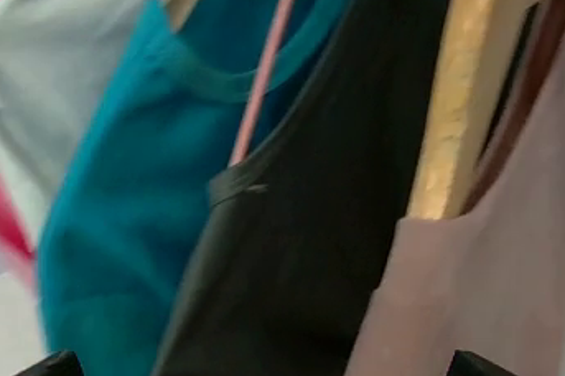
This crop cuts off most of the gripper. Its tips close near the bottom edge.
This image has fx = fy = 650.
**For the t-shirt at pixel (127, 216), what's the left/right correction for the gripper?
A. 6.2 centimetres to the right
B. 6.2 centimetres to the left**
B

**How far is it, along the gripper's heading, from the fingertips to the t-shirt at pixel (127, 216)?
A. 13.2 centimetres
B. 38.4 centimetres
C. 26.9 centimetres
D. 18.8 centimetres**
A

